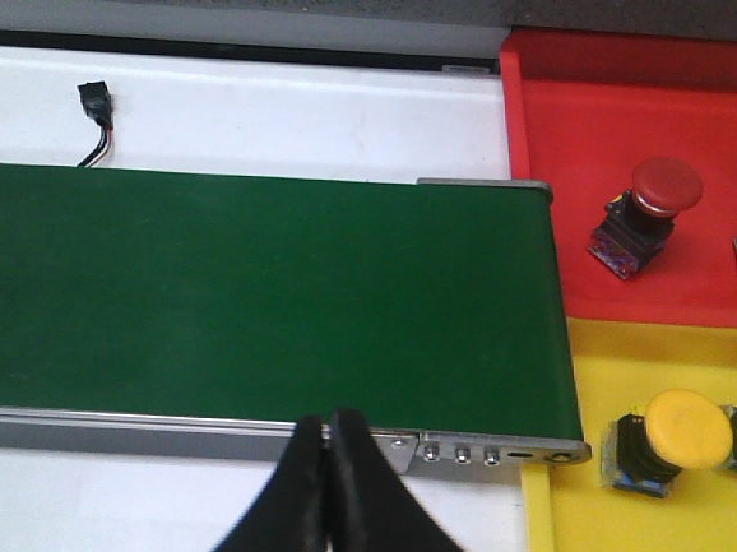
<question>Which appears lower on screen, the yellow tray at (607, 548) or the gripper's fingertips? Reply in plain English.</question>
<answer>The yellow tray at (607, 548) is lower in the 2D image.</answer>
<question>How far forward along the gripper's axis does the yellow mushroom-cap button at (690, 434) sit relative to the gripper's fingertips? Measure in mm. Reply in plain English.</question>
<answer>Depth-wise, along the approach, the yellow mushroom-cap button at (690, 434) lies in front of the fingers by 148 millimeters.</answer>
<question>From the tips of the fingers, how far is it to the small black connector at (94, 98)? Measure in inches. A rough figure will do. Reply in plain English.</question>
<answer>From the end effector fingertips to the small black connector at (94, 98) it is 17 inches.</answer>
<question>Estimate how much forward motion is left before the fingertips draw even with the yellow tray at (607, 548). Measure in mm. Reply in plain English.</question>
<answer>Along where the gripper points, the separation between its tips and the yellow tray at (607, 548) is 166 millimeters.</answer>
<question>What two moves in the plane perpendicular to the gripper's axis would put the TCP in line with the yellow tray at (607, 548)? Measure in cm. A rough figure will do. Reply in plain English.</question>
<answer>To center the yellow tray at (607, 548) on the tool axis, the gripper moves 14 centimeters to the right and 17 centimeters down.</answer>
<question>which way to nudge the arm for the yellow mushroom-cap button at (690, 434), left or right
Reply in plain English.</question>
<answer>In the photo, the yellow mushroom-cap button at (690, 434) is found to the right of the gripper.</answer>
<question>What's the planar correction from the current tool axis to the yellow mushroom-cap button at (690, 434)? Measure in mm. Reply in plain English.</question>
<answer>To center the yellow mushroom-cap button at (690, 434) on the tool axis, the gripper moves 161 millimeters to the right and 90 millimeters down.</answer>
